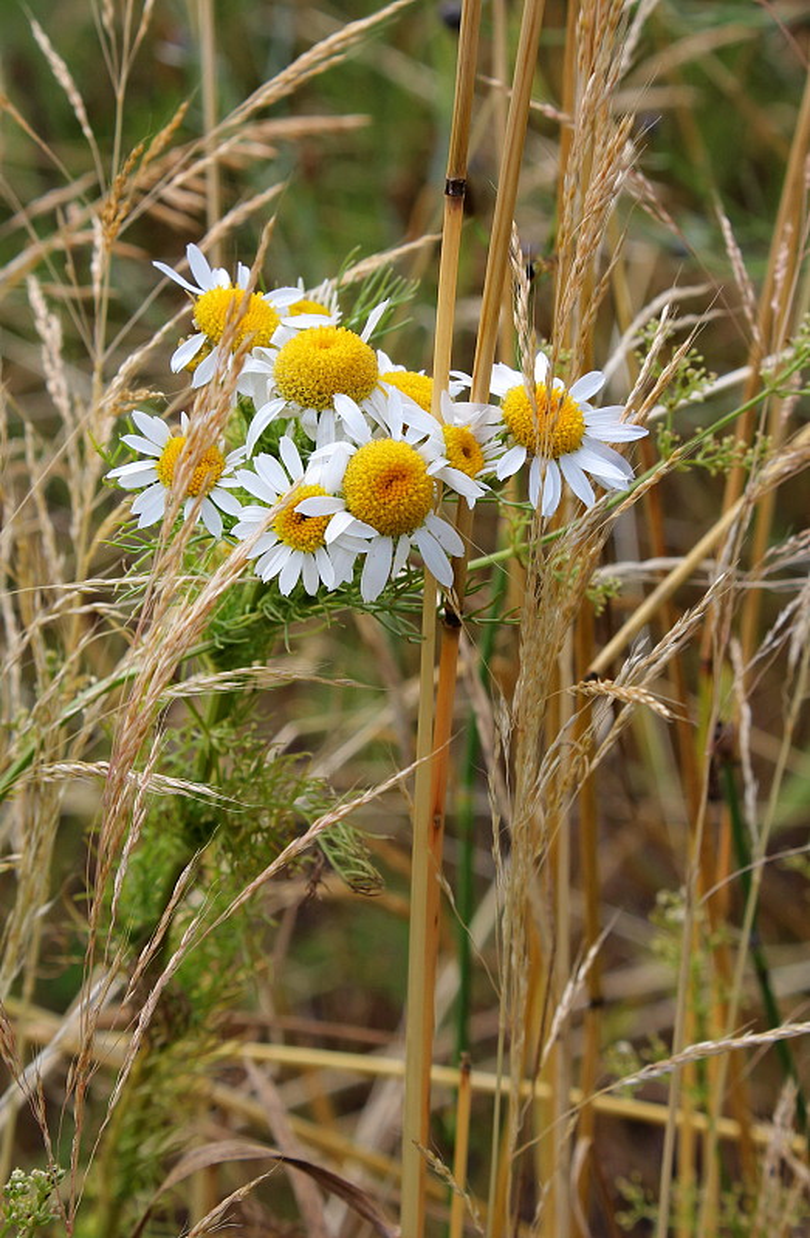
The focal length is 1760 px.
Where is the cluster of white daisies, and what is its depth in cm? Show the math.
Location: (355, 440)
Endpoints: (137, 417), (629, 472)
Size in the image = sqrt((629 - 137)^2 + (472 - 417)^2) = 495 px
Actual size ≈ 7.5 cm
Depth = focal length * actual size / size in the image = 1760 * 7.5 / 495 = 26.7 cm
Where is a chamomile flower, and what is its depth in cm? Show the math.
Location: (387, 499)
Endpoints: (380, 410), (401, 568)
Size in the image = sqrt((401 - 380)^2 + (568 - 410)^2) = 159 px
Actual size ≈ 2.3 cm
Depth = focal length * actual size / size in the image = 1760 * 2.3 / 159 = 25.5 cm
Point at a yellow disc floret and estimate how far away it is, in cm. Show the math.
Location: (326, 367)
Endpoints: (274, 373), (375, 362)
Size in the image = sqrt((375 - 274)^2 + (373 - 362)^2) = 102 px
Actual size ≈ 1.5 cm
Depth = focal length * actual size / size in the image = 1760 * 1.5 / 102 = 25.9 cm
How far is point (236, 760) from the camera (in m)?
0.302
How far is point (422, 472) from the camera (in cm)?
26.0
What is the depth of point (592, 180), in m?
0.259
